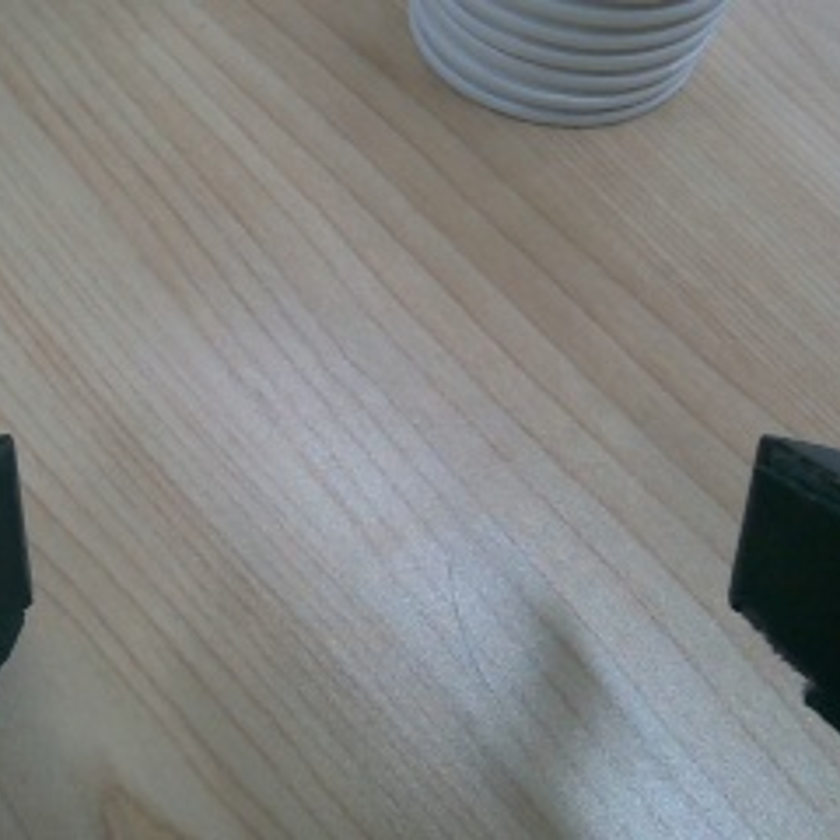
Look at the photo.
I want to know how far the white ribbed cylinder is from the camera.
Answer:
about 16.2 cm
